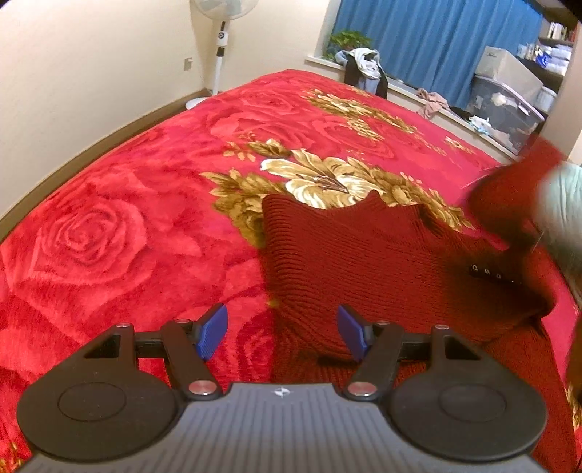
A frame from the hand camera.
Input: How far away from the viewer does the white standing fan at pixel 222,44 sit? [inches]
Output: 57.0 in.
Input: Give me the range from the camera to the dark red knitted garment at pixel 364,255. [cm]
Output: Around 31.2 cm.
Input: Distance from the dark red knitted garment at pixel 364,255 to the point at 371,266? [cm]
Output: Approximately 1.8 cm.
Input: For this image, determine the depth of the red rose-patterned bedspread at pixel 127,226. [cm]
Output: 27.4 cm from the camera.
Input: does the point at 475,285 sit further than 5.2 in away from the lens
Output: yes
